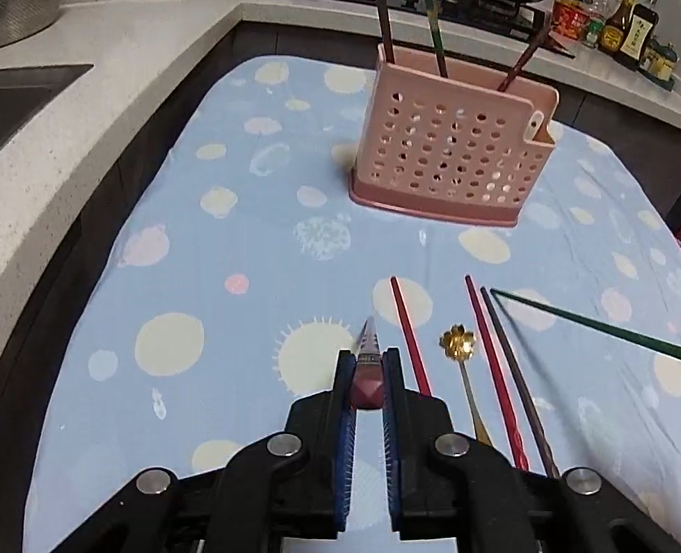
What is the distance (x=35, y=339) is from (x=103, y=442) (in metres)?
0.10

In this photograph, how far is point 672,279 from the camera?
1.389 ft

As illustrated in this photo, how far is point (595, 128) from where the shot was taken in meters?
0.88

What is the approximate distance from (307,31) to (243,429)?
77.4cm

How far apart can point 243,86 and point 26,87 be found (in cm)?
31.4

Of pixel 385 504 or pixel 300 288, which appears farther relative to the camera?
pixel 300 288

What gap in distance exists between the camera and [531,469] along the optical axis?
0.836 ft

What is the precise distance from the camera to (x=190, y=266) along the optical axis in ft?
1.07

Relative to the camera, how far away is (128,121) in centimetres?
38.4

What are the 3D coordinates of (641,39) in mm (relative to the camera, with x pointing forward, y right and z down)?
(908, 905, -710)

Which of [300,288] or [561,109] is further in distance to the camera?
[561,109]

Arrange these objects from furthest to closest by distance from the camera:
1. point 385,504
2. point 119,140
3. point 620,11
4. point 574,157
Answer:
point 620,11, point 574,157, point 119,140, point 385,504

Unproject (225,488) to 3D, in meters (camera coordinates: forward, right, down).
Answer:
(0.064, -0.020, 0.036)

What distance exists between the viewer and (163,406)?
9.89 inches

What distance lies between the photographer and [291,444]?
0.08 metres

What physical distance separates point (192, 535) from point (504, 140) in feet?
1.24

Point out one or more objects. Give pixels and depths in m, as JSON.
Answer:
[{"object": "dotted tablecloth", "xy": [200, 286], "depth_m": 0.316}]

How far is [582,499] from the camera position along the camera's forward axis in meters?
0.06
